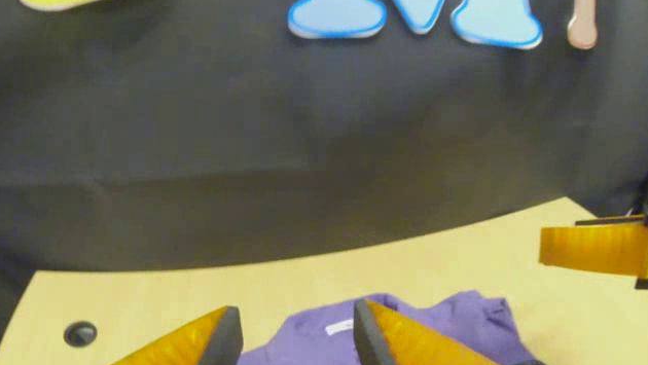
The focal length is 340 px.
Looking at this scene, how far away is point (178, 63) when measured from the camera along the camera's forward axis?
1.221ft

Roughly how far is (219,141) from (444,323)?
1.343 feet

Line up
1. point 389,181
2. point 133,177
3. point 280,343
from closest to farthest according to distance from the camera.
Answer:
point 280,343 < point 133,177 < point 389,181

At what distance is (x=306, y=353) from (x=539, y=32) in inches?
26.33

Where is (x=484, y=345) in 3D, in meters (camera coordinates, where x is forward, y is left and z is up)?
(0.324, -0.203, -0.228)

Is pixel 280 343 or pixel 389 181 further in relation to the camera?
pixel 389 181

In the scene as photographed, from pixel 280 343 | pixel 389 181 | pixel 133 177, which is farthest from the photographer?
pixel 389 181

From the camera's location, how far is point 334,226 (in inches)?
21.03

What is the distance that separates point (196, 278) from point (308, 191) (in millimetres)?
240

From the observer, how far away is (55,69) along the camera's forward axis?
331 millimetres

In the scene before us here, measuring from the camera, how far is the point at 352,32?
15.41 inches

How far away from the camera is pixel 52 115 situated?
358mm

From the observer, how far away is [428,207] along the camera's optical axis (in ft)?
1.847

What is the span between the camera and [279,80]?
40.7cm

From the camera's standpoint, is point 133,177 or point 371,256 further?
point 371,256

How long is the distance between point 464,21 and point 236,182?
0.436 meters

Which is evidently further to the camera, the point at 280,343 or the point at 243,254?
the point at 243,254

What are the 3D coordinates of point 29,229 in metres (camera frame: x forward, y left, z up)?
(0.420, 0.537, -0.108)

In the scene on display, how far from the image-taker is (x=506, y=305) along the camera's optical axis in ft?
1.252

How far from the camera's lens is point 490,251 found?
540 mm

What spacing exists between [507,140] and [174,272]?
63.6 centimetres

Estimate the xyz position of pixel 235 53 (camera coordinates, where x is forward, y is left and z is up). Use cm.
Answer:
(38.2, 11.2, 18.8)

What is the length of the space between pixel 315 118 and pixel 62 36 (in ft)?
1.323
